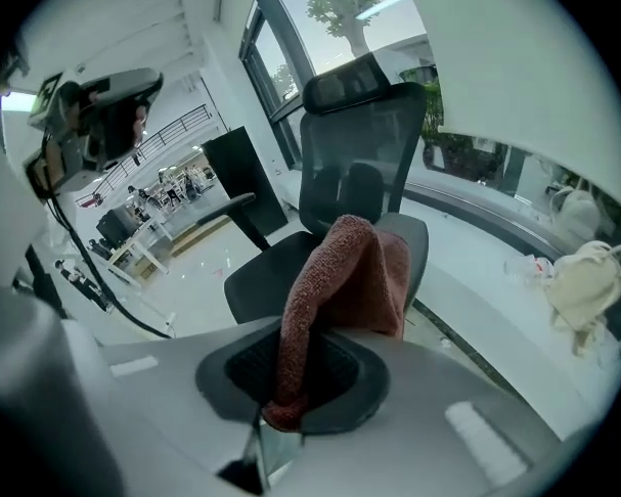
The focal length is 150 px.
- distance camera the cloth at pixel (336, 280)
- about 8.7 cm
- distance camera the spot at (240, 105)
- about 121.5 cm
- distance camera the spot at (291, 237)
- about 72.8 cm
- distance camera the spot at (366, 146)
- about 44.2 cm
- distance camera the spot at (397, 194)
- about 40.8 cm
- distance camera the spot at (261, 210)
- about 144.6 cm
